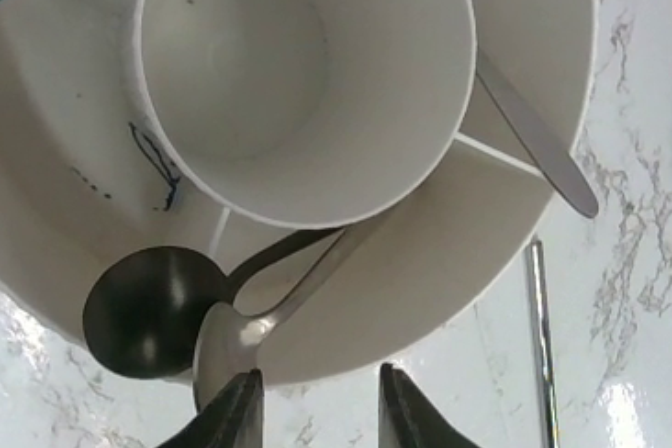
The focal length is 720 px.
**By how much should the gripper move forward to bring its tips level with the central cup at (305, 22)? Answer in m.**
about 0.119 m

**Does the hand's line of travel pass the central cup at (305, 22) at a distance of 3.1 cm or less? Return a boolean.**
true

